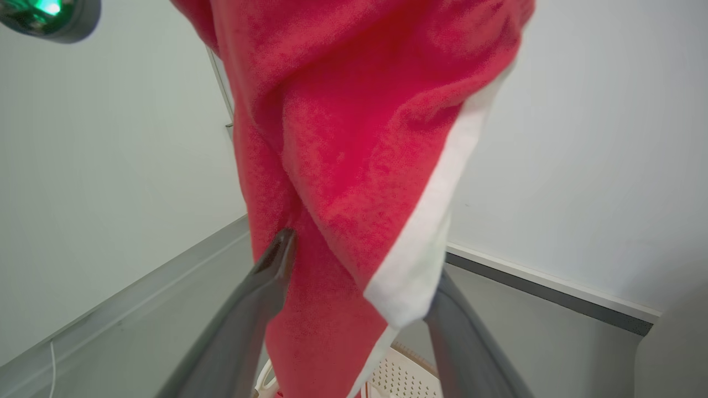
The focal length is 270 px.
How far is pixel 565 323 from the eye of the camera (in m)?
0.542

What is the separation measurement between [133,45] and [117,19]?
0.169 feet

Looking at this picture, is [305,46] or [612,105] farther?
[612,105]

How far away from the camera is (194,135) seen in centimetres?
71.1

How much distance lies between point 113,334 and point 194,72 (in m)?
0.701

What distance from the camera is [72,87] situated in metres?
0.506

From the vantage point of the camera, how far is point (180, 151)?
69.0 cm

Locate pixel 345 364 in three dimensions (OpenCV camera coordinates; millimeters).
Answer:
(-2, 68, 126)

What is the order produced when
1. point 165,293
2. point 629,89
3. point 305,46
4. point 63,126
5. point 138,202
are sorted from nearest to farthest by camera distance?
point 305,46, point 629,89, point 63,126, point 138,202, point 165,293

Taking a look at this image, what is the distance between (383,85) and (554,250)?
647 mm

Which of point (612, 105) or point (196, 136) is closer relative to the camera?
point (612, 105)

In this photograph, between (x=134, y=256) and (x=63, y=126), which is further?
(x=134, y=256)

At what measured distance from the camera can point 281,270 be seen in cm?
8.2

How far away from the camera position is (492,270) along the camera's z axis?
68.7cm

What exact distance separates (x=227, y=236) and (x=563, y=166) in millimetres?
888

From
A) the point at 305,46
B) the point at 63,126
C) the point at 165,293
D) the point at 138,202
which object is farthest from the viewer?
the point at 165,293

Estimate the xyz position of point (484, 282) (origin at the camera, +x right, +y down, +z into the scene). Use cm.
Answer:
(33.9, 15.6, 66.9)

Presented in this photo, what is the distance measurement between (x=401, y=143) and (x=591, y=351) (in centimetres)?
66.6

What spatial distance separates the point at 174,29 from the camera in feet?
2.015

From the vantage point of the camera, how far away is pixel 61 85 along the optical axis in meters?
0.492

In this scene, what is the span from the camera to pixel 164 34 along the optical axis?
60.2 cm

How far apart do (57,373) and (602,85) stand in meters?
1.148

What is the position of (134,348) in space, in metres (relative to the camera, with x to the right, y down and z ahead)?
(-0.511, 0.303, 0.616)
